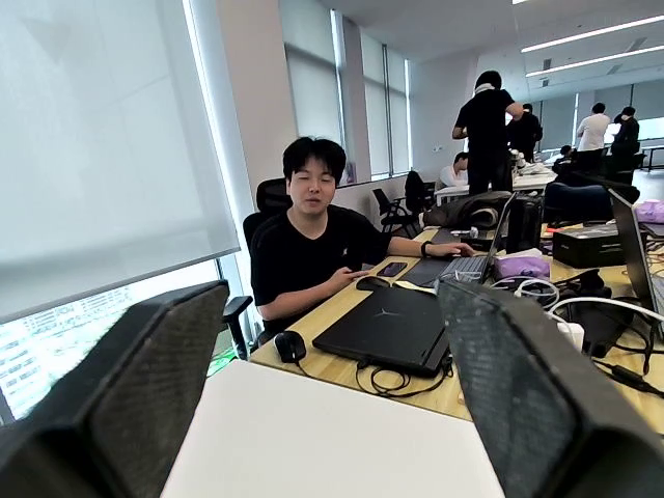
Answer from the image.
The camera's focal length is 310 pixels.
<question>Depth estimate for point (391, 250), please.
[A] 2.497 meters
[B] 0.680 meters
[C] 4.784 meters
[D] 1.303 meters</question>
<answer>D</answer>
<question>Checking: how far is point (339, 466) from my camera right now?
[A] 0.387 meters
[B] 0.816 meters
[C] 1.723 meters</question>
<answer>A</answer>
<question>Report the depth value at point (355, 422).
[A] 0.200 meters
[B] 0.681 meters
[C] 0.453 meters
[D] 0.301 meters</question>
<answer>C</answer>
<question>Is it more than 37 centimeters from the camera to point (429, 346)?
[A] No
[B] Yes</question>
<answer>B</answer>
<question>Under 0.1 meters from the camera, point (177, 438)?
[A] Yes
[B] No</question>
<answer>A</answer>
